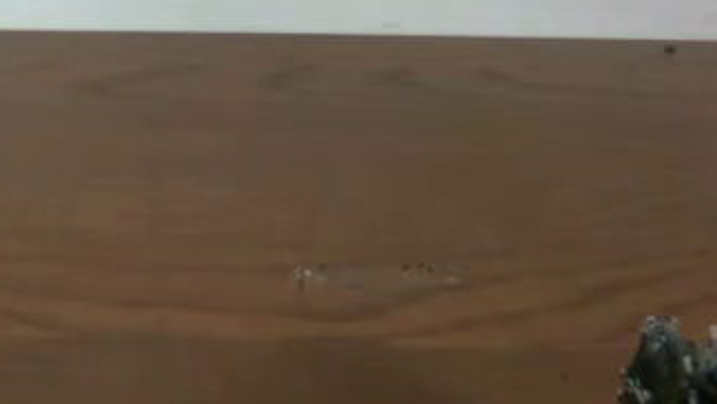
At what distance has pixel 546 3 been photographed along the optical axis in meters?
0.614

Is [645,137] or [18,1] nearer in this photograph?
[645,137]

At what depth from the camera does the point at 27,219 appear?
376mm

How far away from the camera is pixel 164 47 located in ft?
1.856

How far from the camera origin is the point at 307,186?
1.399 feet

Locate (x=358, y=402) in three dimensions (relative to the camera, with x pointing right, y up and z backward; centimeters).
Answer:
(-0.1, -8.2, -30.4)

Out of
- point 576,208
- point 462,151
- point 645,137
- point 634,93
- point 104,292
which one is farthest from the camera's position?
point 634,93

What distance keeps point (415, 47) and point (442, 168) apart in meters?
0.180

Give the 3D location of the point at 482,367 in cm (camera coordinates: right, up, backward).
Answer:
(5.2, -7.1, -32.8)

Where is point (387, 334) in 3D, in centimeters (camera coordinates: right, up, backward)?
(1.1, -6.0, -33.7)

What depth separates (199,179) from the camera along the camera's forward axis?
423mm

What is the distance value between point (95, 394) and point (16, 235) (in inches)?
4.76

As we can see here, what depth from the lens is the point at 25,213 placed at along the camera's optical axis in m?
0.381

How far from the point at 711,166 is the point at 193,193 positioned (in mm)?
325

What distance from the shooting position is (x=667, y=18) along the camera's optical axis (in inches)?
24.98

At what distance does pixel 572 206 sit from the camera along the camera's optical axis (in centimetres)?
43.4

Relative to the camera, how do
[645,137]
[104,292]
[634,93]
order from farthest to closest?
[634,93]
[645,137]
[104,292]

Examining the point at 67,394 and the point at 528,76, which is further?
the point at 528,76

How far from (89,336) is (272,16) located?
0.357 m

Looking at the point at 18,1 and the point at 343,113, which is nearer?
the point at 343,113

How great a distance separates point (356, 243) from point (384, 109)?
0.498 ft

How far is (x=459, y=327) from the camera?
1.136 ft

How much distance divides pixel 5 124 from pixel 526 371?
35.4 centimetres
